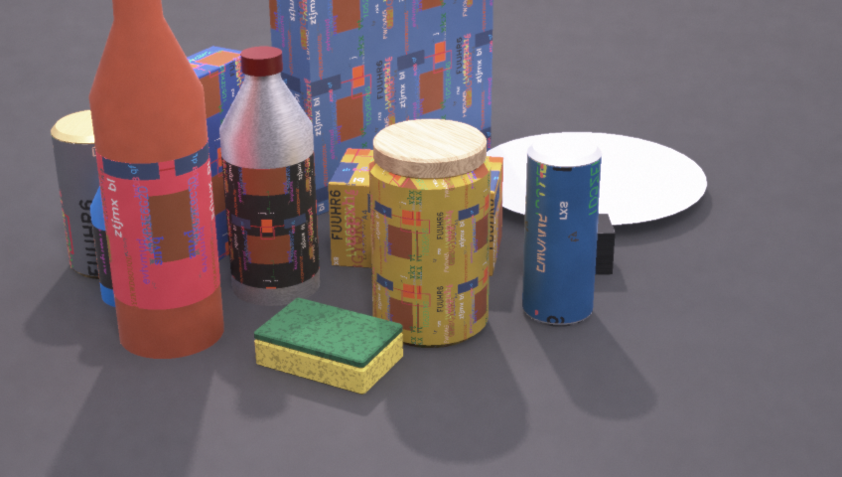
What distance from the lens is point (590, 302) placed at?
3.113ft

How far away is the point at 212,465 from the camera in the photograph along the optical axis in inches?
31.37

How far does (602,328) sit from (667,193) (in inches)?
9.41

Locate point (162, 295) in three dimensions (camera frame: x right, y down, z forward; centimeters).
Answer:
(-17.9, 4.0, 88.9)

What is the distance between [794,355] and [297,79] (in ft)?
1.516

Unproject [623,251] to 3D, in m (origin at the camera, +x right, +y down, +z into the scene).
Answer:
(0.167, 0.011, 1.058)

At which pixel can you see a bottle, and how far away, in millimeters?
(269,187), 937 millimeters

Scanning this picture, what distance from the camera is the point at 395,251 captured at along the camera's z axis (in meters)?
0.890

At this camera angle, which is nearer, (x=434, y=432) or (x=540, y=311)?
(x=434, y=432)

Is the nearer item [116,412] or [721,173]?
[116,412]

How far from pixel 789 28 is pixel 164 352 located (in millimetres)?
1021

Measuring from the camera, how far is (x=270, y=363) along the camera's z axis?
0.894 metres

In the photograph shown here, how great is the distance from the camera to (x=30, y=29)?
1.640 meters

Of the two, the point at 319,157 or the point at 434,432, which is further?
the point at 319,157

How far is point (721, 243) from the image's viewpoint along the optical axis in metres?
1.070

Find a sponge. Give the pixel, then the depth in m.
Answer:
(329, 345), 0.873 m

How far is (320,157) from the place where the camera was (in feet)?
3.627

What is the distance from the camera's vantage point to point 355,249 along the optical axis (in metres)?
1.029

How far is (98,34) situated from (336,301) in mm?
781
